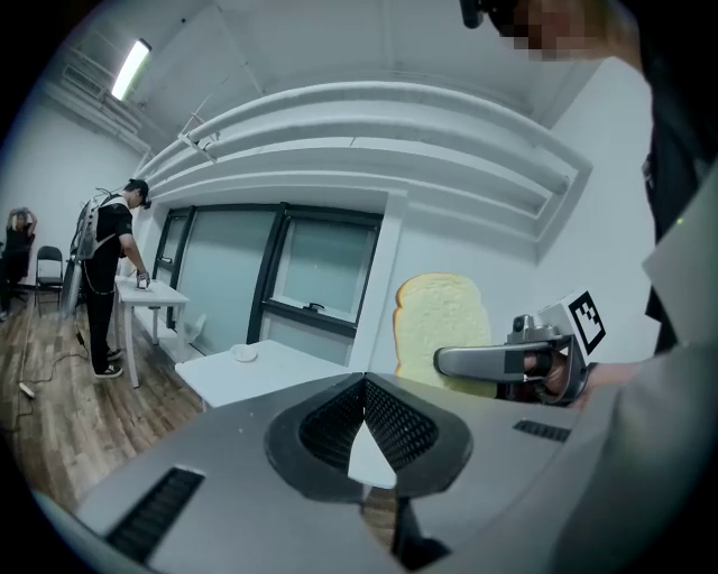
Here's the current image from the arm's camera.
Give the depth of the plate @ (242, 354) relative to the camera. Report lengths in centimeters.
66.9 centimeters

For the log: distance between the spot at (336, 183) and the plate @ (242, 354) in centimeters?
110.3 centimeters

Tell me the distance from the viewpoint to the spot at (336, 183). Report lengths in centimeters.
97.5 centimeters

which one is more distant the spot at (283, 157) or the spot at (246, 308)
the spot at (246, 308)

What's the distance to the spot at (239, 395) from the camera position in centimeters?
43.5 centimeters

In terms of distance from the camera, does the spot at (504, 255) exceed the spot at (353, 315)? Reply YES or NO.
NO

